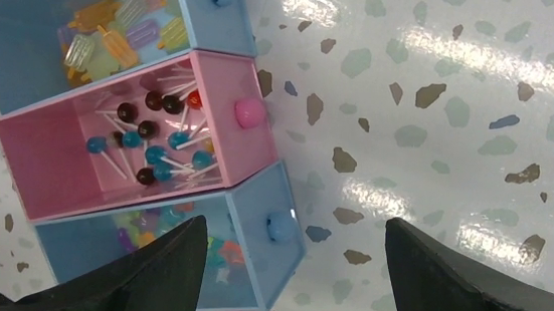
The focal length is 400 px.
Would you need to slide right to line up with the blue bin @ x=16, y=22?
Nope
What distance along the pointing axis separates the jaws from the blue bin @ x=16, y=22? No need to be exact. Say it as you would aloud.
Nineteen centimetres
